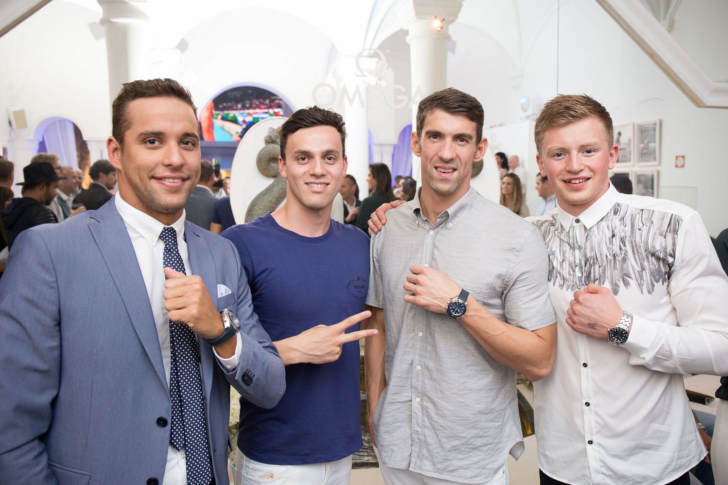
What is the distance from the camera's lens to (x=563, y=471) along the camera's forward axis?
1671 mm

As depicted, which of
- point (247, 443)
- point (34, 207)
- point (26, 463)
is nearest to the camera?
point (26, 463)

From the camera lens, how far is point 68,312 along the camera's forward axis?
117 centimetres

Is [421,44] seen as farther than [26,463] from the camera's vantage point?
Yes

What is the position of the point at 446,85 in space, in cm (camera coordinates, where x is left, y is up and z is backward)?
(-90, 173, -541)

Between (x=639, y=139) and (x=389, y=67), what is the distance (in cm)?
291

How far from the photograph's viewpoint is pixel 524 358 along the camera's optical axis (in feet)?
5.09

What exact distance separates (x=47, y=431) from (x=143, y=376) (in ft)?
0.83

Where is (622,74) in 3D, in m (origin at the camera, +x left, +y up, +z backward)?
(-2.85, 1.85, -5.43)

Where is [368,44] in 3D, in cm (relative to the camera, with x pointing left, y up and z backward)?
(-5, 210, -520)

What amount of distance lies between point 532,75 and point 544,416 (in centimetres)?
500

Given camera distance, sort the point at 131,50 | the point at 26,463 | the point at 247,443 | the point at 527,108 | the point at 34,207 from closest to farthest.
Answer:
the point at 26,463 < the point at 247,443 < the point at 34,207 < the point at 131,50 < the point at 527,108

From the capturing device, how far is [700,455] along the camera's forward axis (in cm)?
165

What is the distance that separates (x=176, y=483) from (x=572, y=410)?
4.11ft

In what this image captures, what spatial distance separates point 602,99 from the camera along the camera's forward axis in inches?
221

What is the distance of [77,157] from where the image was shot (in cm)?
462

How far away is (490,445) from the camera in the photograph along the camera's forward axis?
5.39ft

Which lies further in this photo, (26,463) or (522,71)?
(522,71)

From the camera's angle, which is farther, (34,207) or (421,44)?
(421,44)

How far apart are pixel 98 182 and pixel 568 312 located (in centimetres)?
415

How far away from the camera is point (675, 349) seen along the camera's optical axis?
4.99 ft

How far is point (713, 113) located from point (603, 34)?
4.68 feet

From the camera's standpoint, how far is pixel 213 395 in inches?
54.4
